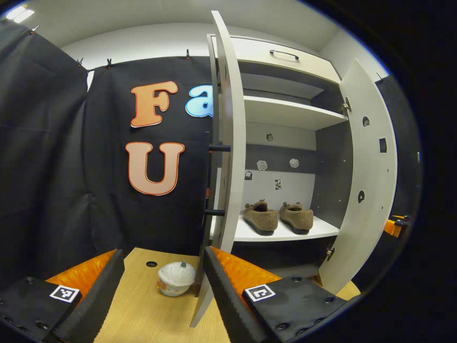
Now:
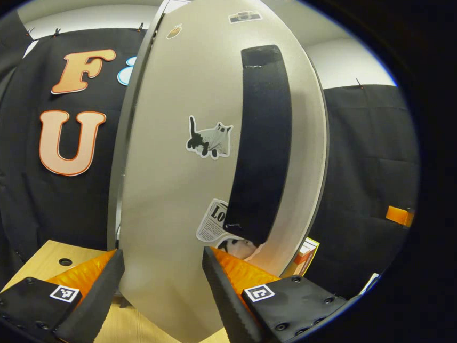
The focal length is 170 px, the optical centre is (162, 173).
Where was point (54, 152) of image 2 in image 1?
[142, 176]
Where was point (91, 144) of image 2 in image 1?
[175, 169]
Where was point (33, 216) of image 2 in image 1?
[121, 228]
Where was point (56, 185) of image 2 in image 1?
[145, 203]
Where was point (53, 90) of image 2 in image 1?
[132, 124]
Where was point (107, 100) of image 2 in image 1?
[182, 131]
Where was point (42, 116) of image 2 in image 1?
[127, 146]
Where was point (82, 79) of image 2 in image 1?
[155, 113]
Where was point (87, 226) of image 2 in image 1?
[171, 235]
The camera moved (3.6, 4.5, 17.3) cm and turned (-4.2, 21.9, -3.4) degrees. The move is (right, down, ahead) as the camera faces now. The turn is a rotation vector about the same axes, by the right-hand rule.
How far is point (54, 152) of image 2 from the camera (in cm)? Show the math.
Same point in image 1: (142, 176)
Lens distortion: too large to triangulate
Depth by eye ≈ 63.8 cm
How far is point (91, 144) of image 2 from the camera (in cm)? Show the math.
Same point in image 1: (175, 169)
Lens distortion: too large to triangulate
Depth by eye ≈ 66.5 cm
